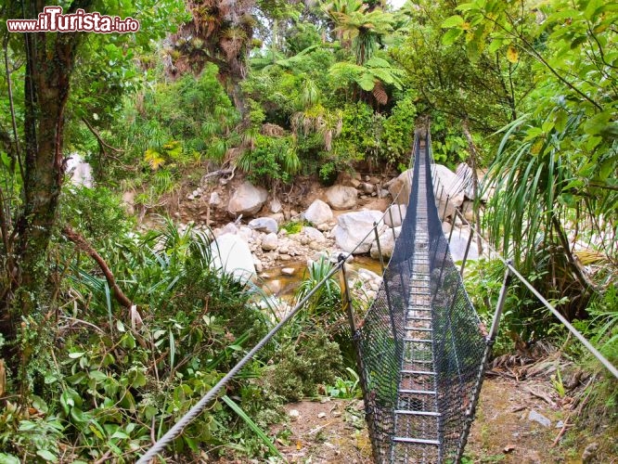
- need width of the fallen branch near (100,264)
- 0.06 meters.
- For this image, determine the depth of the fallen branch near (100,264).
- 4.69 meters.
